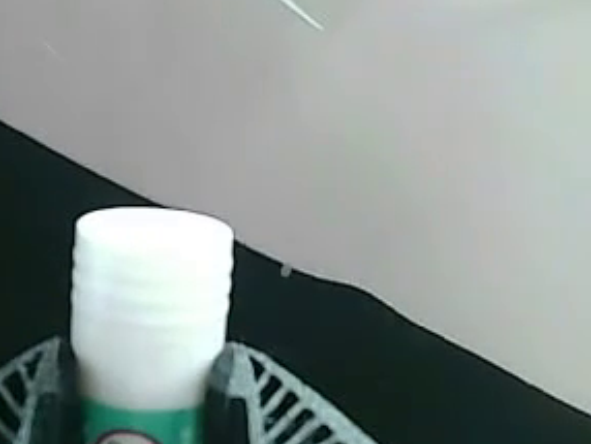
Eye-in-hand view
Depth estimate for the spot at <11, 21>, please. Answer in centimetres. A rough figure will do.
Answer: 60 cm
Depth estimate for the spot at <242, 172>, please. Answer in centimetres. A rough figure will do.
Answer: 54 cm
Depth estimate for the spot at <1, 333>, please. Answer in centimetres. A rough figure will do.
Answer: 49 cm
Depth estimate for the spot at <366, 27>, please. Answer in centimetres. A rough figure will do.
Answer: 44 cm
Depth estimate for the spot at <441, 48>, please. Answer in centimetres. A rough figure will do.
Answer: 42 cm
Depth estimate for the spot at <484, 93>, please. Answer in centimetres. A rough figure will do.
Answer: 42 cm
